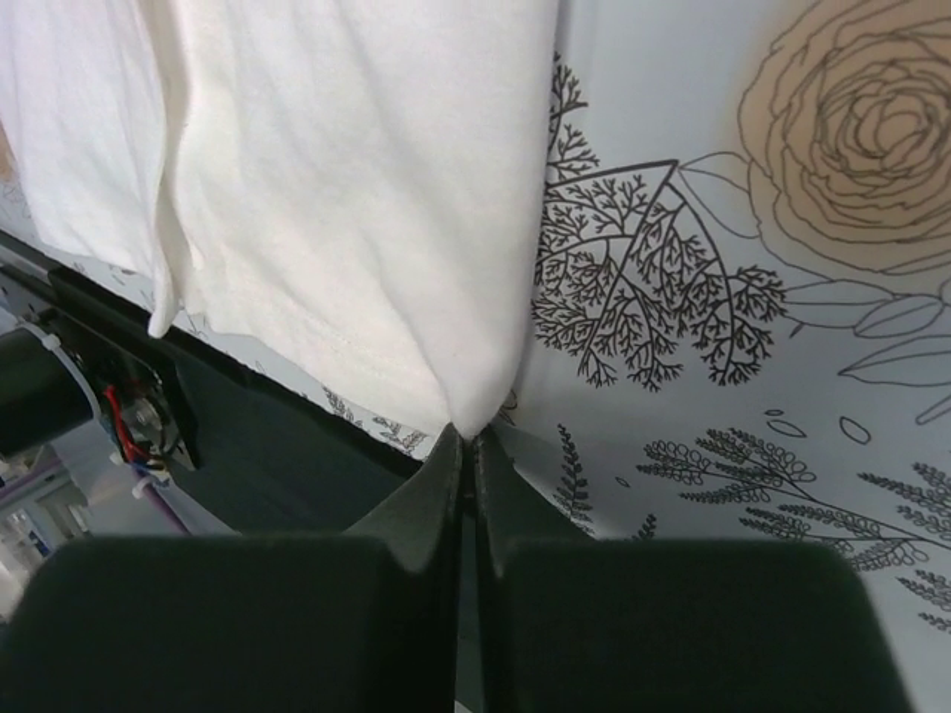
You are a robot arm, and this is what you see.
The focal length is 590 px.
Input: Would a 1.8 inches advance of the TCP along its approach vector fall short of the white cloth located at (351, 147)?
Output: no
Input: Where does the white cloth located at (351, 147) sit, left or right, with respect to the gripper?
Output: left
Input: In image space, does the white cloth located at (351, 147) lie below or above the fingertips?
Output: above
